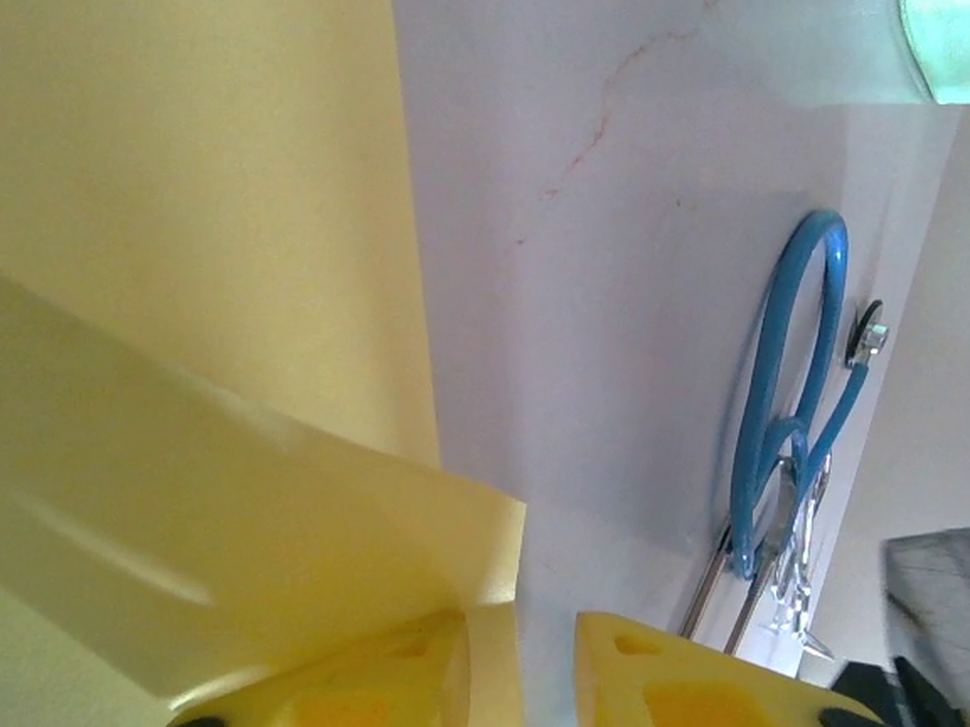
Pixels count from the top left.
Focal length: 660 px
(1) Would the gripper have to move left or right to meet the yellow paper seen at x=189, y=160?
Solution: The side of the gripper that the yellow paper seen at x=189, y=160 is on is the left.
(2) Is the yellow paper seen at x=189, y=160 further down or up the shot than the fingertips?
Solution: In the shot, the yellow paper seen at x=189, y=160 appears further up.
